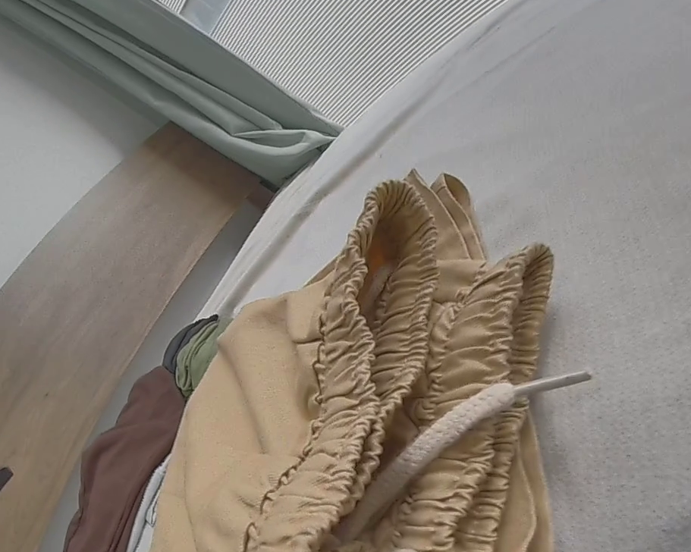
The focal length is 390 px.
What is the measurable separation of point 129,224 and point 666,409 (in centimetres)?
126.4

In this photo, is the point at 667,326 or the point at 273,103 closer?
the point at 667,326

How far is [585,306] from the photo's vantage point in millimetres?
104

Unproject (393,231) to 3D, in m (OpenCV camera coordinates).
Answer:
(0.016, -0.016, 0.140)

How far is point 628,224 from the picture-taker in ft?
0.363

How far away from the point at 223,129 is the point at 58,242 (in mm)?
594

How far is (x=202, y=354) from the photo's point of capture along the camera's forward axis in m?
0.447

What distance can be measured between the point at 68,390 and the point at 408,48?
1240 mm

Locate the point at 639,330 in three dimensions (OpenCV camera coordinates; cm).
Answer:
(7.5, 1.0, 8.4)

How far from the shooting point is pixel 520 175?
7.40 inches

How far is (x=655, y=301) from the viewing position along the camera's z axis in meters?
0.085

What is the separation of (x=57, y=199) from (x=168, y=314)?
49.1cm

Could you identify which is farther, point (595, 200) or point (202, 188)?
point (202, 188)

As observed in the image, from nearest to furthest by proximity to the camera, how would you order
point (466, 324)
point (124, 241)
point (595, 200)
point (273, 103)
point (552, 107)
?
point (466, 324)
point (595, 200)
point (552, 107)
point (124, 241)
point (273, 103)

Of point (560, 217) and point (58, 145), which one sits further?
point (58, 145)

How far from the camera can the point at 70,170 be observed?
3.645 ft

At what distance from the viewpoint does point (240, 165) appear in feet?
4.710

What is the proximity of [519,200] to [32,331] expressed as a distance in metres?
1.074

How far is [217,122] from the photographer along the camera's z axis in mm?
1251

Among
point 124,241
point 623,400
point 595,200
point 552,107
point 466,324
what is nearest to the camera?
point 623,400

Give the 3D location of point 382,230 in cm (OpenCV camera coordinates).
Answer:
(1.3, -1.6, 14.0)

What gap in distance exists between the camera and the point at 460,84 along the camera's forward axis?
0.442 meters

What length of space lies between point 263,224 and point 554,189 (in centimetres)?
100.4
